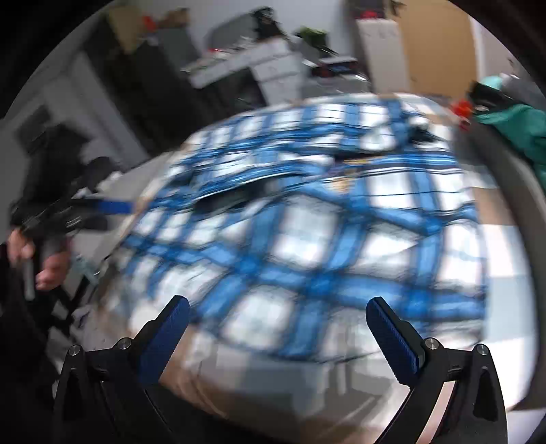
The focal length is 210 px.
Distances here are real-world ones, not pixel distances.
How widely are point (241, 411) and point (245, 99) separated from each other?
1963mm

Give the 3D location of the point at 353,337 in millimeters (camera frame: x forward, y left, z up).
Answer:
(133, -54, -73)

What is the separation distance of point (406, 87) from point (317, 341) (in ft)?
5.366

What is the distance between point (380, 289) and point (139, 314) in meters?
0.264

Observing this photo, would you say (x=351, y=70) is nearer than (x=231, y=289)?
No

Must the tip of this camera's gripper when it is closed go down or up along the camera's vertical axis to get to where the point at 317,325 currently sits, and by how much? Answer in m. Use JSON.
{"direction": "down", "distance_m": 0.031}

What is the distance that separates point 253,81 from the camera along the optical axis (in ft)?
4.730

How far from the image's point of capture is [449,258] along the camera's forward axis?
13.5 cm

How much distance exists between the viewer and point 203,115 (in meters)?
1.652

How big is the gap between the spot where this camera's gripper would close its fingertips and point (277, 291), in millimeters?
47

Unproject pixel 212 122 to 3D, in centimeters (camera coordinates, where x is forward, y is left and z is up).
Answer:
(177.2, 66.2, 112.5)

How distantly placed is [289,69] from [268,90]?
0.261 meters

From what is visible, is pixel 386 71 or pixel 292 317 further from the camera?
pixel 386 71

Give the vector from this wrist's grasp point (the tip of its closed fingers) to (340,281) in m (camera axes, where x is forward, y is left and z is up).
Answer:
(0.033, -0.048, 0.000)

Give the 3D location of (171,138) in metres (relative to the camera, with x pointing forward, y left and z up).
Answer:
(2.018, 1.261, 1.139)

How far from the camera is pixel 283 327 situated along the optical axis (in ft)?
0.509

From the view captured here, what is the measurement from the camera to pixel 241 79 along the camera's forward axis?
146.2 cm

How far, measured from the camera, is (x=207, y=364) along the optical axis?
5.90 inches

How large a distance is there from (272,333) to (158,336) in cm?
10.4

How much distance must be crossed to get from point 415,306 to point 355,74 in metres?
1.367

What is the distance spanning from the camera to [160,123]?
72.79 inches

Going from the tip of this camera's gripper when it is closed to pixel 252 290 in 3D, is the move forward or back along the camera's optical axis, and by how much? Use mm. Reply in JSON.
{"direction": "forward", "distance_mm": 52}

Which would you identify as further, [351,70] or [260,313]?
[351,70]

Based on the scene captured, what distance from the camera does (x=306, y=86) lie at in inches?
43.31

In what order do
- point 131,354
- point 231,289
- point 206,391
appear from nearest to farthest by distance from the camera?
1. point 131,354
2. point 206,391
3. point 231,289

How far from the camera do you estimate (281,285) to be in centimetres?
17.7

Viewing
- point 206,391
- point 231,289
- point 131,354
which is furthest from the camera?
point 231,289
